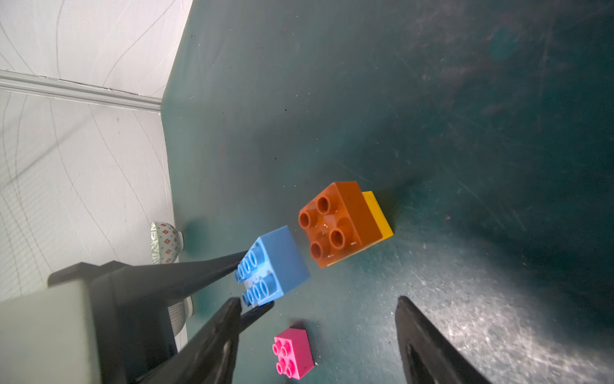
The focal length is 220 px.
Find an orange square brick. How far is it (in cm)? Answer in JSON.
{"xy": [337, 223], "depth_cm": 10.2}
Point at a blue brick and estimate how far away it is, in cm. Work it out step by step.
Location: (271, 271)
Opposite edges: (255, 241), (281, 296)
Size in the image = sqrt((281 - 255)^2 + (296 - 241)^2) = 61 px
Real size: about 3.2 cm
Distance = focal length * real size / size in the image = 220 * 3.2 / 61 = 11.5 cm
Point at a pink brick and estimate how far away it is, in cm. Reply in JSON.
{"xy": [291, 347], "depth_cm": 20.0}
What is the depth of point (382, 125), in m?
0.147
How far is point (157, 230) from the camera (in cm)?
52.4
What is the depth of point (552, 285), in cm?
9.3
